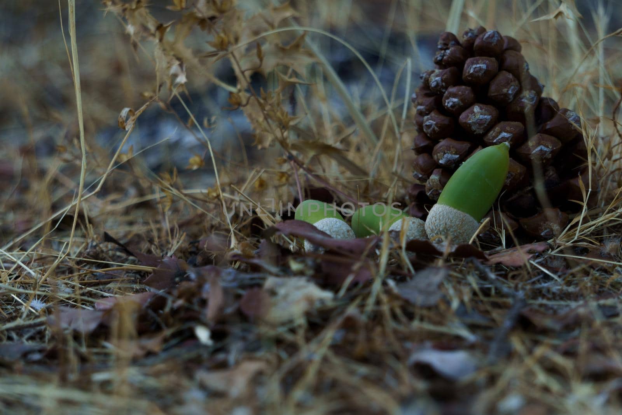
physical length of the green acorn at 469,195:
4 centimeters
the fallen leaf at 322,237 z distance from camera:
23 centimeters
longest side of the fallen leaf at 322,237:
3 centimeters
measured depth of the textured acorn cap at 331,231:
26 centimeters
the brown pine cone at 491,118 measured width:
6 centimeters
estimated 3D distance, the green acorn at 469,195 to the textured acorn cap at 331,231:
5 centimeters
